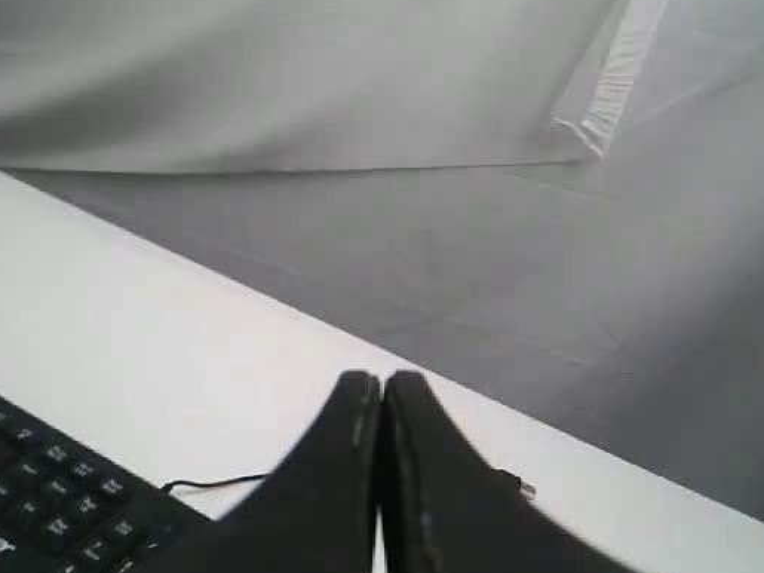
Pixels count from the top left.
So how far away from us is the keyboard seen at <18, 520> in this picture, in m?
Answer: 0.356m, roughly.
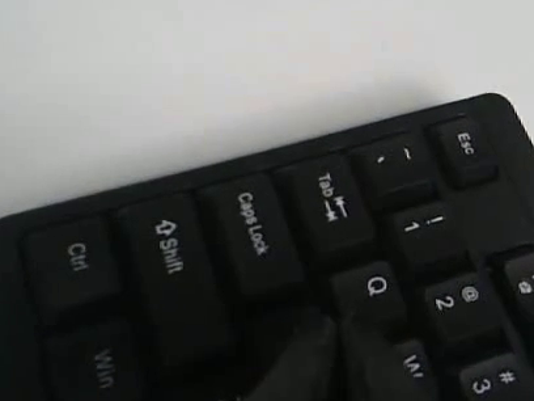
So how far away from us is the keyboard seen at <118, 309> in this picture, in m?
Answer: 0.135m, roughly.
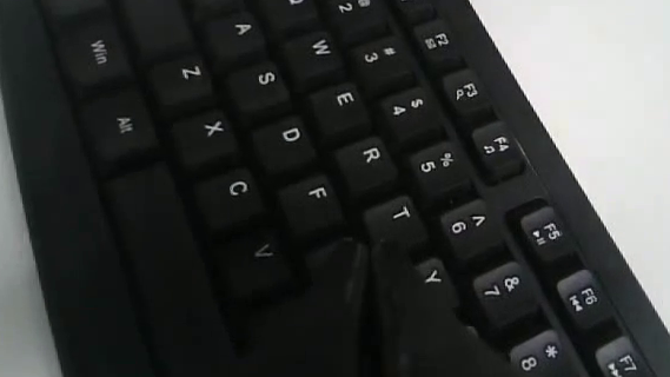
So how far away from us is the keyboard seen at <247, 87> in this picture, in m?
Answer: 0.166m, roughly.
